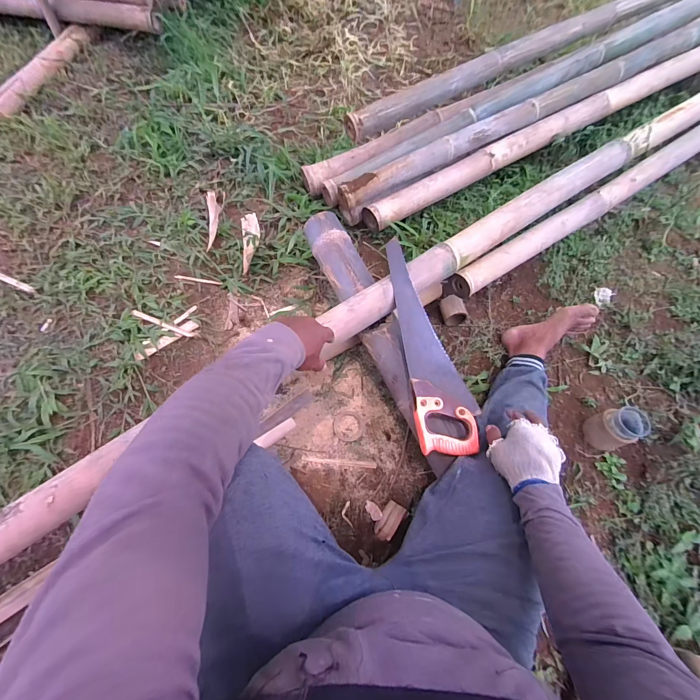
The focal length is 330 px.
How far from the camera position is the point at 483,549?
48.7 cm

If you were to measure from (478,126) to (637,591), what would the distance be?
3.997 ft

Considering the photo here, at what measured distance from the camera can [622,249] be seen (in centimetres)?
104.2

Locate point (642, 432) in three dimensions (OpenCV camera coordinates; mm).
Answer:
(645, 181, 733)

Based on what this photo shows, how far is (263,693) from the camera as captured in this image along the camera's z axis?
237mm

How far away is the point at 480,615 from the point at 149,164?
1396 mm

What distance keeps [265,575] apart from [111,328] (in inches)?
29.41

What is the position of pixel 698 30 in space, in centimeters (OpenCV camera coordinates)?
(130.8, -120.0, 124.7)

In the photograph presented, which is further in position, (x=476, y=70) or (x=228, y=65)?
(x=228, y=65)

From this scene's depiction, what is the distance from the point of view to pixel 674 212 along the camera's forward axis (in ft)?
3.57

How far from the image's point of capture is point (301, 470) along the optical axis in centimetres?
72.6

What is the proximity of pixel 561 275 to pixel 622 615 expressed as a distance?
0.88m

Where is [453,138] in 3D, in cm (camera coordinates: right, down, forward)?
(30.9, -62.9, 99.1)

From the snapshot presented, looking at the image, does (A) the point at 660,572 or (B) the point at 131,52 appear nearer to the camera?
(A) the point at 660,572

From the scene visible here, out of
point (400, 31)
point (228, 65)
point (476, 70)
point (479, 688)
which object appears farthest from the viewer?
point (400, 31)

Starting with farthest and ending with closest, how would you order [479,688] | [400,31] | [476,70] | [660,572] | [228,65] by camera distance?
[400,31] > [228,65] > [476,70] > [660,572] > [479,688]

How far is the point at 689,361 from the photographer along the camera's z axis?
812 millimetres

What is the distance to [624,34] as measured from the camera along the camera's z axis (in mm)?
1200

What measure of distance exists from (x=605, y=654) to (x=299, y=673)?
311 millimetres

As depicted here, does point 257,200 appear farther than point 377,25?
No

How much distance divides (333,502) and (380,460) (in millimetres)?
134

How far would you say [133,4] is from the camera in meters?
1.21

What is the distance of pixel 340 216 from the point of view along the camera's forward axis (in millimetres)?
1041
